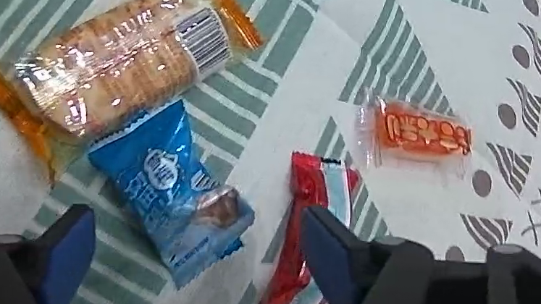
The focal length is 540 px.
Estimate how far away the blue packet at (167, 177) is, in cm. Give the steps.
Real span ~ 5.5 cm
Opposite edges: (130, 123), (222, 258)
Apparent span = sqrt((222 - 130)**2 + (258 - 123)**2) = 163 px
Depth = focal length * real span / apparent span = 540 * 5.5 / 163 = 18.2 cm
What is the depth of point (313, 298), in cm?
20.0
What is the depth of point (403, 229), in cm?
23.5
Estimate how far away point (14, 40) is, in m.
0.19
